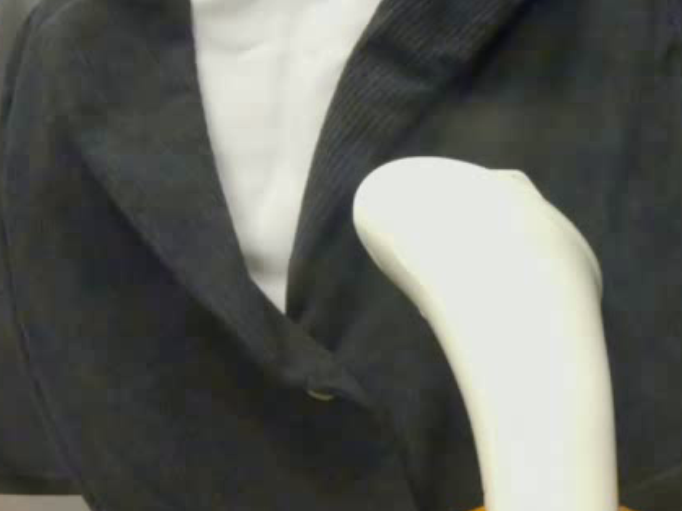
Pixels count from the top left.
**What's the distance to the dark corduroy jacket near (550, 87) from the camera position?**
I'd say 20.6 centimetres.

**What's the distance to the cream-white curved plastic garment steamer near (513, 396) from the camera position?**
I'd say 11.0 centimetres.

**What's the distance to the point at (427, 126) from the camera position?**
I'd say 20.5 centimetres.

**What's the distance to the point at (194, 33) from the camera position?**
I'd say 22.5 centimetres.

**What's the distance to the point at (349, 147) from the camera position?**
I'd say 20.2 centimetres.

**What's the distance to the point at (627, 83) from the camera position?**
I'd say 20.3 centimetres.

